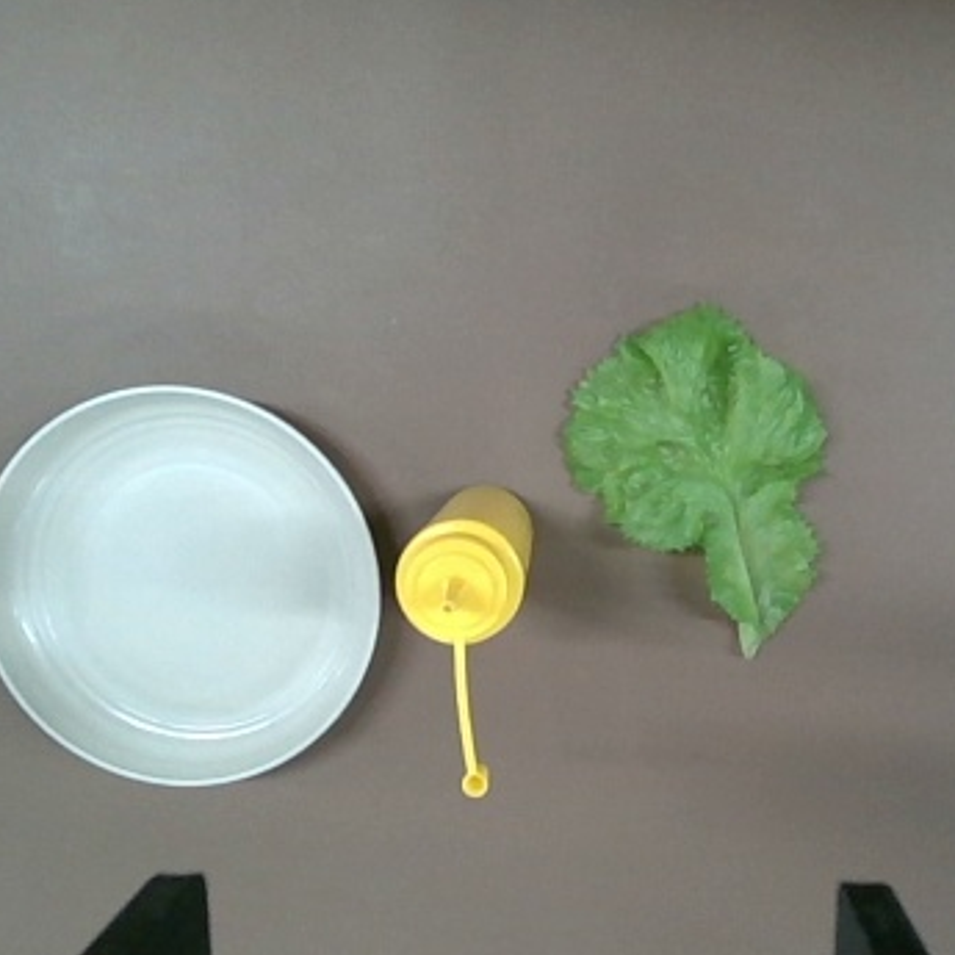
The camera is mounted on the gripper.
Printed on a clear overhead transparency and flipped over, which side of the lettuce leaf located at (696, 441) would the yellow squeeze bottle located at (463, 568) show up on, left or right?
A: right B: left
A: right
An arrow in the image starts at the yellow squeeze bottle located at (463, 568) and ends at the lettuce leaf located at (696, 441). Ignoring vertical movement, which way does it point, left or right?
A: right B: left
A: right
